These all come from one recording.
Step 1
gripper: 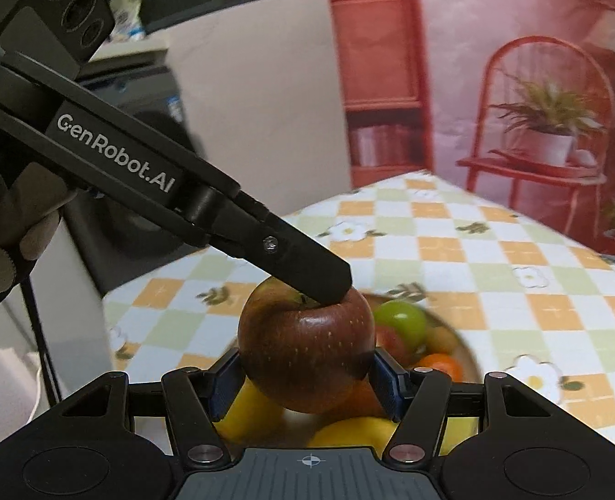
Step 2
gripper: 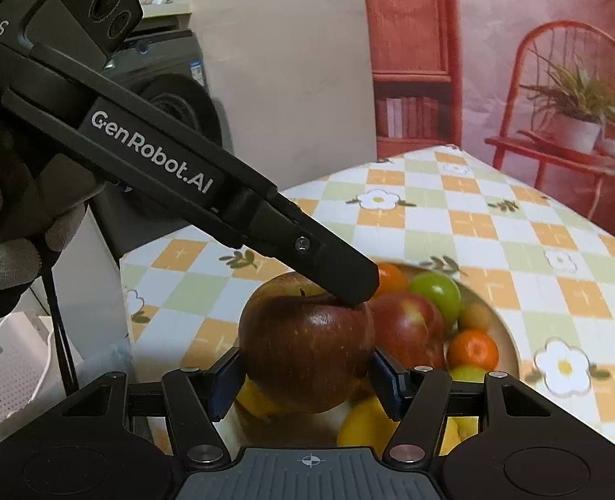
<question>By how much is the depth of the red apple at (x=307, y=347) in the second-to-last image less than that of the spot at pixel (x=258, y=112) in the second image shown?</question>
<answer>106.7 centimeters.</answer>
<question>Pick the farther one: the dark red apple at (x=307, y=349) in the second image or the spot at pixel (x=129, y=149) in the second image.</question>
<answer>The dark red apple at (x=307, y=349) in the second image.</answer>
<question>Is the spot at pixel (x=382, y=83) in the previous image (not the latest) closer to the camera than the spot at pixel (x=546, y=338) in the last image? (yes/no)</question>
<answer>No.</answer>
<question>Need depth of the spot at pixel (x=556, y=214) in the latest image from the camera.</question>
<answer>37.7 centimeters.</answer>
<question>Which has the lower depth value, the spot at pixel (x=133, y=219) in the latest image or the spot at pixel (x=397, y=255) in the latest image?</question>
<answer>The spot at pixel (x=397, y=255) in the latest image.</answer>
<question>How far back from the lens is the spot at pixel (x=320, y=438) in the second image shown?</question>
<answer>18.9 centimeters.</answer>
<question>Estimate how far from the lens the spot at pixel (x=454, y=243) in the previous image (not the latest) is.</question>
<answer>40.0 centimeters.</answer>
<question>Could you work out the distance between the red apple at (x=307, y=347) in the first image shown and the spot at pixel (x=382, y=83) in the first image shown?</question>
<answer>76.4 centimeters.</answer>
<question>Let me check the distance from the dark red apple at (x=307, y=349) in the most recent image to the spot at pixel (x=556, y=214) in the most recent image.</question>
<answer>43.9 centimeters.</answer>
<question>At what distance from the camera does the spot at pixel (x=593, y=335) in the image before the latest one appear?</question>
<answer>23.6 centimeters.</answer>
